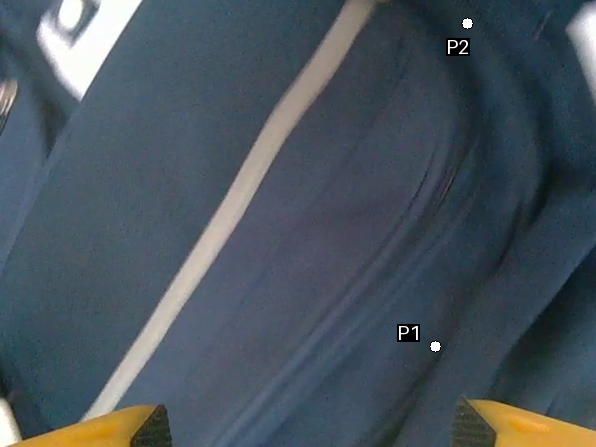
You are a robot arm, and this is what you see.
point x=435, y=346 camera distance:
19 centimeters.
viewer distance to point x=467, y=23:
19 centimeters.
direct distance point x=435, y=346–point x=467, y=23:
12 centimeters.
